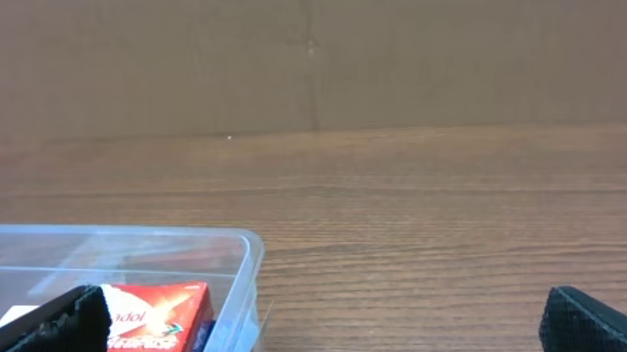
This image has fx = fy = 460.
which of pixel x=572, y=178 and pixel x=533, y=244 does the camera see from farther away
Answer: pixel x=572, y=178
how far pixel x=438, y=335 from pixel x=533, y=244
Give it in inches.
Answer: 5.3
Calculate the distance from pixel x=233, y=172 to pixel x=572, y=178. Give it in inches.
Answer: 15.0
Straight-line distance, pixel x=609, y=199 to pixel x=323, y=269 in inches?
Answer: 11.2
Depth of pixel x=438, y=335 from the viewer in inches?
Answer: 12.7
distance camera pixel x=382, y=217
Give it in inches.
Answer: 17.8
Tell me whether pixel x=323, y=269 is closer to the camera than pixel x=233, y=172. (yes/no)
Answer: yes
